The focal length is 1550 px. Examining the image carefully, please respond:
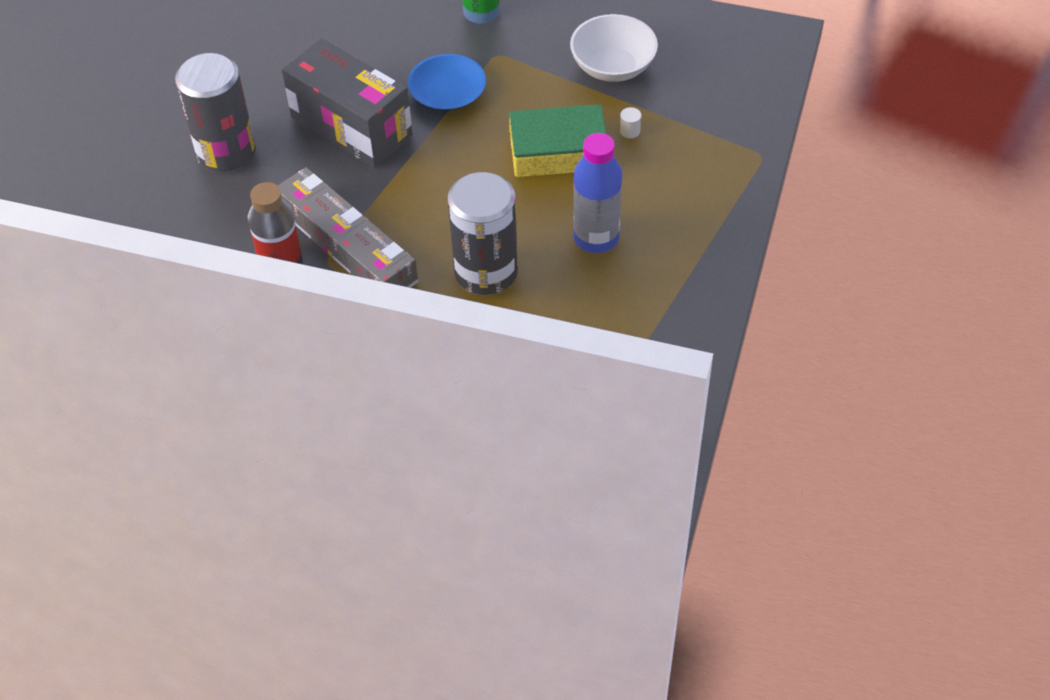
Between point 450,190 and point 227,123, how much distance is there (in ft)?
0.93

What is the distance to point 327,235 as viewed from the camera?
1.60 meters

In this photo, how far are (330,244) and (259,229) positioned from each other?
3.37 inches

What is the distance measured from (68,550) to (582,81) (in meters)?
0.77

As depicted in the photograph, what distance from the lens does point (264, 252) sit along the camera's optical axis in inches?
62.21

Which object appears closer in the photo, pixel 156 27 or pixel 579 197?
pixel 579 197

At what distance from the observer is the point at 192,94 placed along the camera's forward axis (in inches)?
63.23

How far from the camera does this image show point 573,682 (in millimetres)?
1374

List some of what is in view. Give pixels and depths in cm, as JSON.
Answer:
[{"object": "can", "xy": [483, 233], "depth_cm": 150.9}, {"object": "bottle", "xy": [597, 196], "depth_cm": 155.3}]

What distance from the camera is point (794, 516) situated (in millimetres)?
2360

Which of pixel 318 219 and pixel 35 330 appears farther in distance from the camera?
pixel 318 219

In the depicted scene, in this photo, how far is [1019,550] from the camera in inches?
91.29

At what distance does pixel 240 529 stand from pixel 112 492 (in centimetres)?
11.7

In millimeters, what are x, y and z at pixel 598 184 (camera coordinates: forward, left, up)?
(1542, -73, 165)

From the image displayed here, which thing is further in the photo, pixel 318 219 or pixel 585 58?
pixel 585 58

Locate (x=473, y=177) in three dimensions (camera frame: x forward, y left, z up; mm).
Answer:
(1526, 50, 170)

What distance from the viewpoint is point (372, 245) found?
1.59 meters

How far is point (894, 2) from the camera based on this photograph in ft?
9.96
